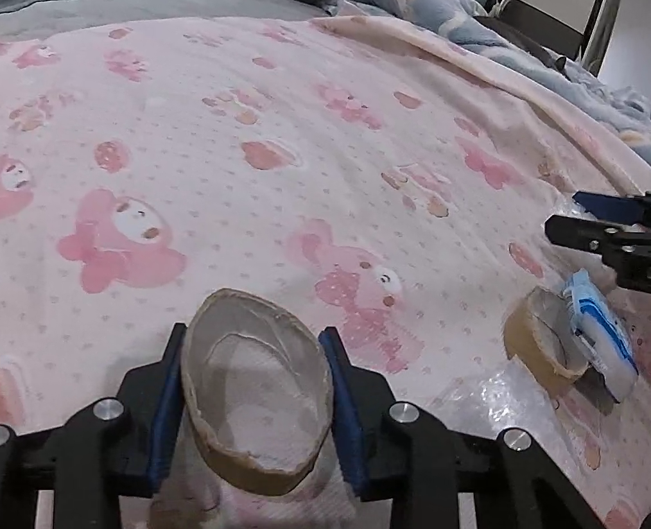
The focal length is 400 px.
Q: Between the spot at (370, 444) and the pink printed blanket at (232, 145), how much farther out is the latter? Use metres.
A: around 0.144 m
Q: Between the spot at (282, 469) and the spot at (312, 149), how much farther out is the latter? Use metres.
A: around 0.156 m
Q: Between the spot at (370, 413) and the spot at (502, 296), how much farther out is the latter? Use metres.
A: around 0.108 m
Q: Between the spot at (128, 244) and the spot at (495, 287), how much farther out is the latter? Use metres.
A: around 0.042 m
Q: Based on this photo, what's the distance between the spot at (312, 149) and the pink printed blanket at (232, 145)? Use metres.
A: around 0.050 m
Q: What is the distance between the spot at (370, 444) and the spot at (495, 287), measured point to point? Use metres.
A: around 0.146 m
